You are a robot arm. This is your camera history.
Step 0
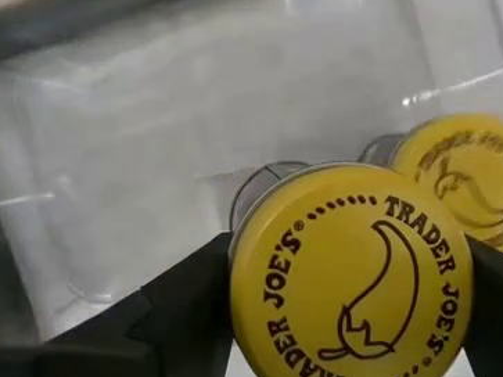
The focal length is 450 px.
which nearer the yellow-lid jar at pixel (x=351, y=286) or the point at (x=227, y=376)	yellow-lid jar at pixel (x=351, y=286)
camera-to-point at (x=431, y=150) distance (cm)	14.0
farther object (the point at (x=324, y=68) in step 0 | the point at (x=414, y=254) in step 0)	point at (x=324, y=68) in step 0
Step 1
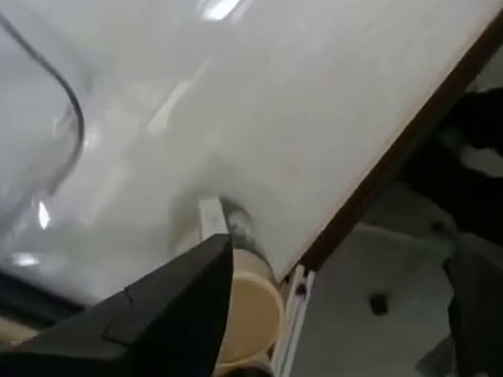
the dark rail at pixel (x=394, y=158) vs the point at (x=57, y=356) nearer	point at (x=57, y=356)
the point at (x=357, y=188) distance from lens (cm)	35.9
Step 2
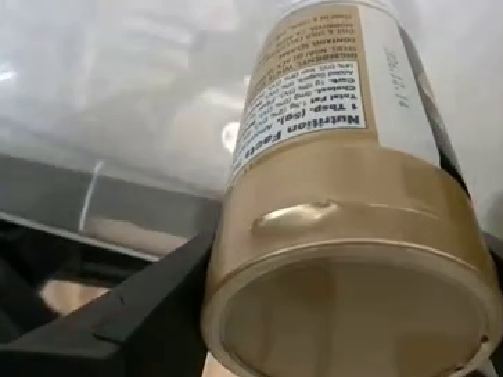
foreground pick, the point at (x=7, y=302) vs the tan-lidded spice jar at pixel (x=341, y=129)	tan-lidded spice jar at pixel (x=341, y=129)
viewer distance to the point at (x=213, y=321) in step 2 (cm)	8.7
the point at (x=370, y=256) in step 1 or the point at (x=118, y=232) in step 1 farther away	point at (x=370, y=256) in step 1
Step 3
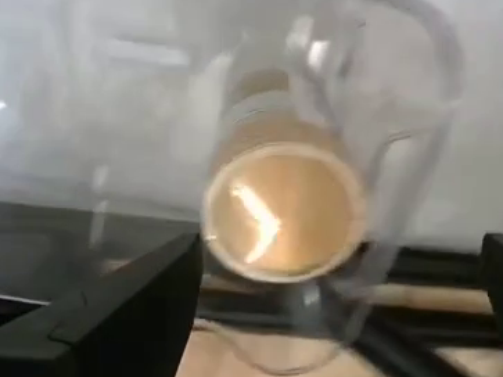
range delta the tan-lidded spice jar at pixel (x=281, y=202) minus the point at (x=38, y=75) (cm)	-9.4
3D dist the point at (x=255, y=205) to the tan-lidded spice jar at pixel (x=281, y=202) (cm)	0.9
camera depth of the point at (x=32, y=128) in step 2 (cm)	30.8
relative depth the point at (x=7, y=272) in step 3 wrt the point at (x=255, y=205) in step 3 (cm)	8.1
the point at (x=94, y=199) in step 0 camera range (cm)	27.5
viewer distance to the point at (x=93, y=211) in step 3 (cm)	29.6
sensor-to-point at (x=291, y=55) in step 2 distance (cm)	11.9
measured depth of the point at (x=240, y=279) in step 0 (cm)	8.3
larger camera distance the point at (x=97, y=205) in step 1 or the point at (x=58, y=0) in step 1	point at (x=97, y=205) in step 1
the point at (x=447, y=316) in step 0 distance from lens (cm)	8.3
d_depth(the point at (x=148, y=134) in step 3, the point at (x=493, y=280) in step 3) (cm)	17.5
